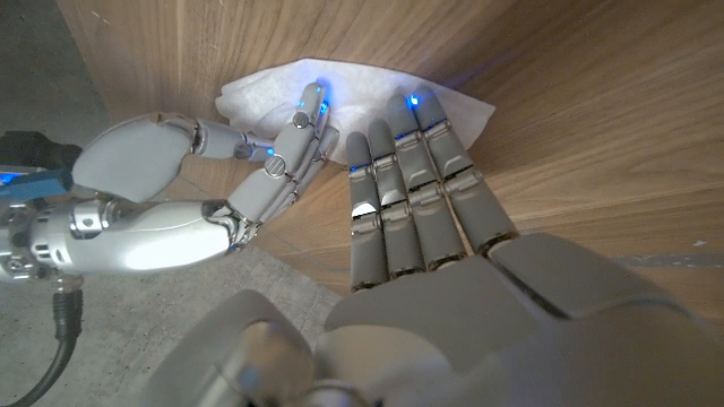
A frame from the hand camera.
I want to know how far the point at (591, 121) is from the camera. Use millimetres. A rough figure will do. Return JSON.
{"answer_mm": 135}
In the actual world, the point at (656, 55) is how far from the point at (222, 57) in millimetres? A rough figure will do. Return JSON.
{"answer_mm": 257}
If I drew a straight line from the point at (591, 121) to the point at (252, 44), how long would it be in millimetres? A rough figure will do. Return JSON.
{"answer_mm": 215}
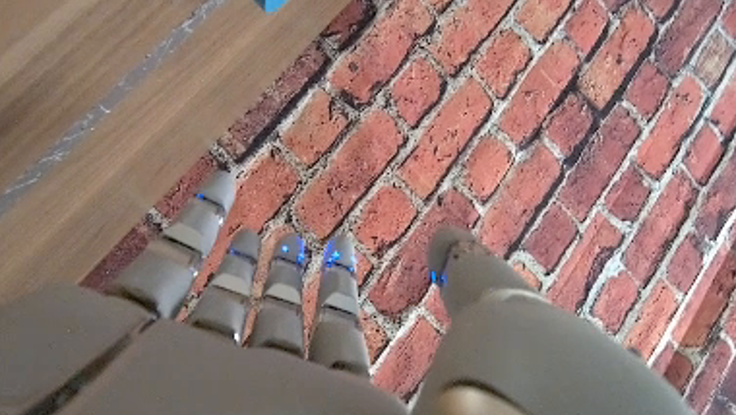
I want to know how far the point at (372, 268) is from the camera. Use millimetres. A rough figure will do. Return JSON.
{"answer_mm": 558}
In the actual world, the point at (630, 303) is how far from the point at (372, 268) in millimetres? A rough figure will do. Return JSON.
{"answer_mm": 413}
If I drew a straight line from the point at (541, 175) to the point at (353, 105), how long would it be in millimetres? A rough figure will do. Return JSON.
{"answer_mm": 293}
